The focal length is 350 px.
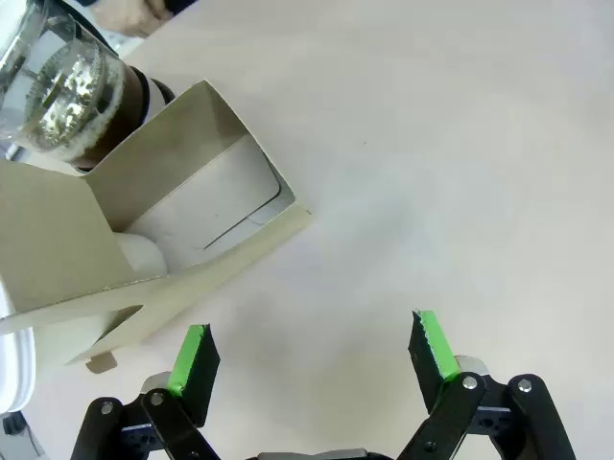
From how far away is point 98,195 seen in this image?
0.217 metres

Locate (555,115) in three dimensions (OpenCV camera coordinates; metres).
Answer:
(0.204, -0.098, 0.221)

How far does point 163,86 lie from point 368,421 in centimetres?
32.2

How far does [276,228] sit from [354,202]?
0.211 feet

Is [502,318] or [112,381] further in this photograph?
[112,381]

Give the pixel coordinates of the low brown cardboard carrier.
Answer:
(58,249)

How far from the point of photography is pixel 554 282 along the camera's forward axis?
214mm

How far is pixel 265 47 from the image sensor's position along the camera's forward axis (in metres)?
0.261

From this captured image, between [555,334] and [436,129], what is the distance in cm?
18.3

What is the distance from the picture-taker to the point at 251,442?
23.9 centimetres

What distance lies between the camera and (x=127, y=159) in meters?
0.210

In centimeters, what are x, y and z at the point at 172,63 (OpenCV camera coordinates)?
(-12.2, -15.6, 27.3)

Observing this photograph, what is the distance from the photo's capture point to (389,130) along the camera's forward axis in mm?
241

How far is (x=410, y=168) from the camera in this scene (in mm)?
237

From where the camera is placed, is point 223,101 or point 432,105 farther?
point 432,105

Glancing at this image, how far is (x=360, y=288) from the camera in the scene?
237 millimetres

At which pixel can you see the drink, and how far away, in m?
(104, 107), 0.191 m

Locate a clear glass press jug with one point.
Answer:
(53, 72)

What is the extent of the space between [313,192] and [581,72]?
0.893ft
